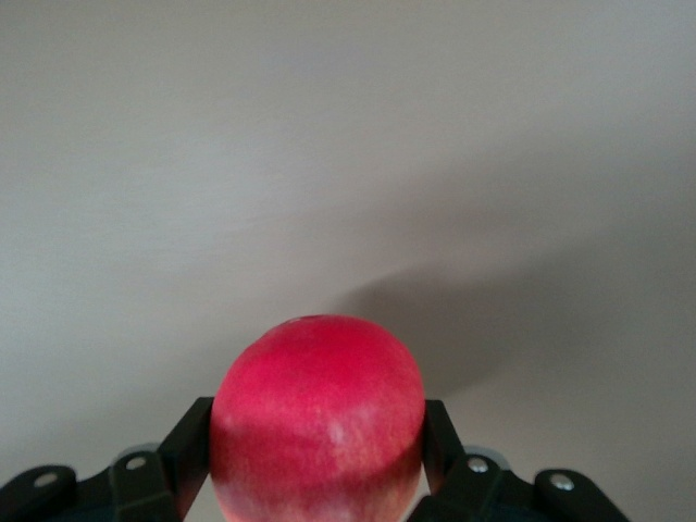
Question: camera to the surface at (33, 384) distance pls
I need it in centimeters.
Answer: 26.3 cm

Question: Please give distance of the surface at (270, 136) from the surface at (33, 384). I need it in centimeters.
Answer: 21.6 cm

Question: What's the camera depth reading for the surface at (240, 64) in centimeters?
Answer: 22.5 cm

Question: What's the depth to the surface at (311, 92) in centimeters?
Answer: 22.5 cm

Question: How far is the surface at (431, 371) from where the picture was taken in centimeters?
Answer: 24.7 cm

